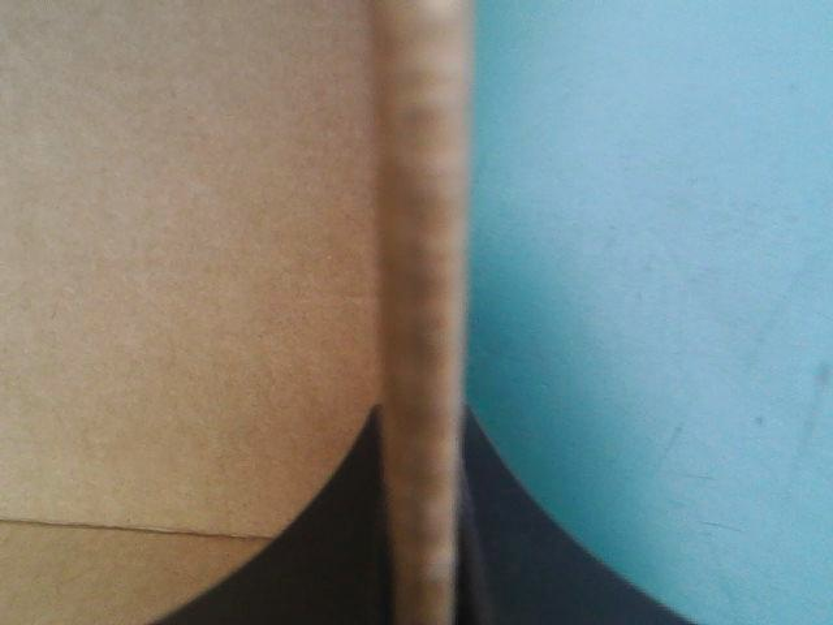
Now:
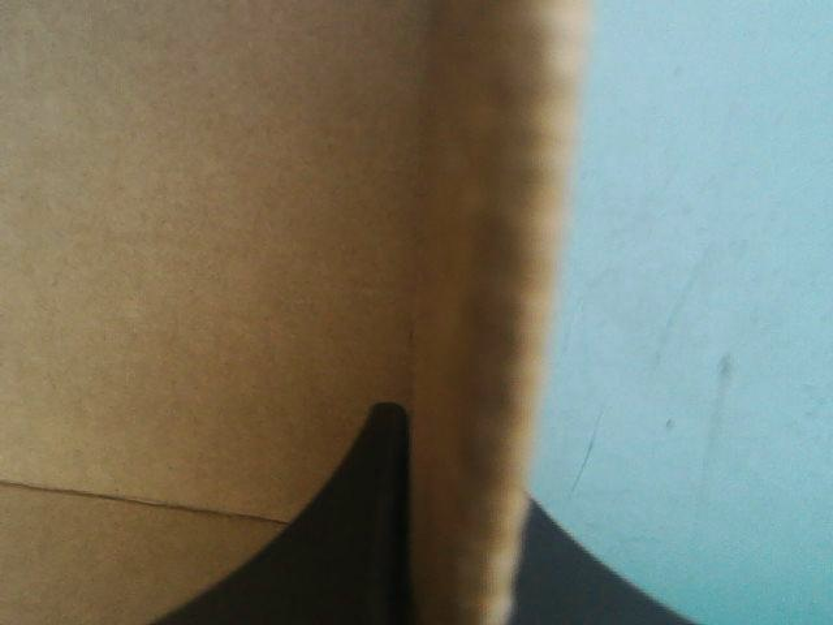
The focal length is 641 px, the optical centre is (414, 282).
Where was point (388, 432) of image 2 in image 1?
on the gripper
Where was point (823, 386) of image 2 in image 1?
out of view
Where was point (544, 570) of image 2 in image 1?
on the gripper
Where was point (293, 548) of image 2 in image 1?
on the gripper
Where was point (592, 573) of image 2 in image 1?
on the gripper
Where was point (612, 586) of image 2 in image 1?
on the gripper
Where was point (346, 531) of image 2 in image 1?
on the gripper
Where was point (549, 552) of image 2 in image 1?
on the gripper
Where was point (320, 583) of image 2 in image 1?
on the gripper
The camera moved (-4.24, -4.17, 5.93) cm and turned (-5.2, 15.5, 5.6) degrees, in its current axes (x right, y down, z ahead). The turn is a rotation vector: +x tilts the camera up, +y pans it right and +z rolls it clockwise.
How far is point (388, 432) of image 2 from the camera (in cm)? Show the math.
Same point in image 1: it moves with the camera, so can't triangulate
Depth by eye ~ 10.5 cm
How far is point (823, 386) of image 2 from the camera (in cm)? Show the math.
Same point in image 1: out of view, so can't triangulate
Depth by eye ~ 26.1 cm
